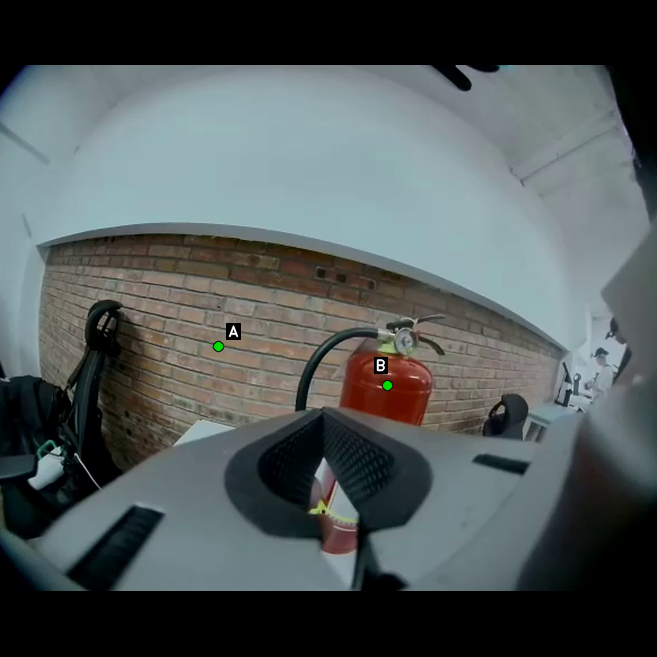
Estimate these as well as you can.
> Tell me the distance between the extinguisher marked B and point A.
22.7 in
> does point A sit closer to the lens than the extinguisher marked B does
No
